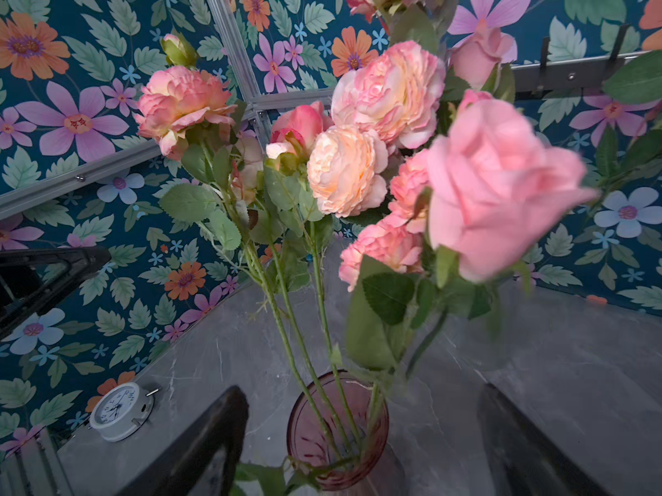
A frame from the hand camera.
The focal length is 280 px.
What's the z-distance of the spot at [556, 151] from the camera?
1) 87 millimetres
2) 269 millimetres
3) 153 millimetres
1)

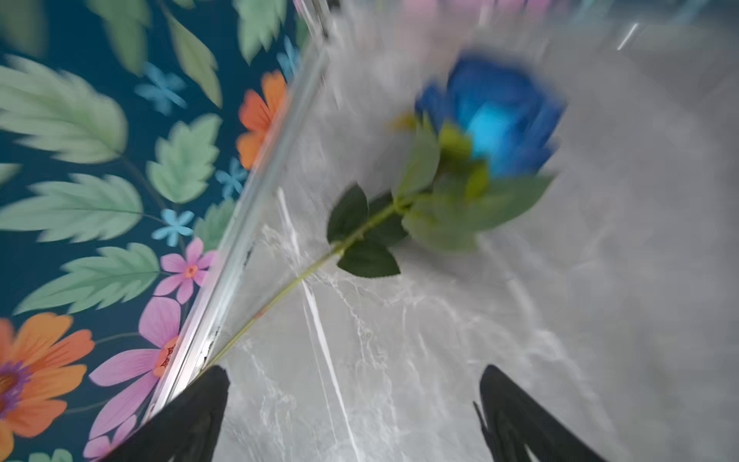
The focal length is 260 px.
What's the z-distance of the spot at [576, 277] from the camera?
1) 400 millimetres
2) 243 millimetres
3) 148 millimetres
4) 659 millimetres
3)

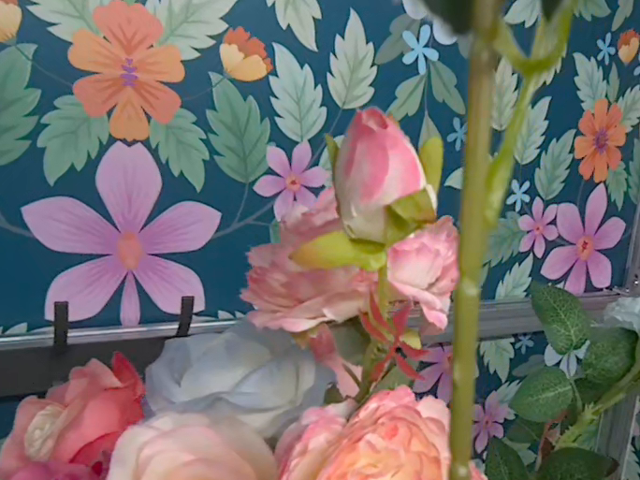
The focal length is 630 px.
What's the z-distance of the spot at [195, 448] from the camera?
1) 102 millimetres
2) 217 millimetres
2)

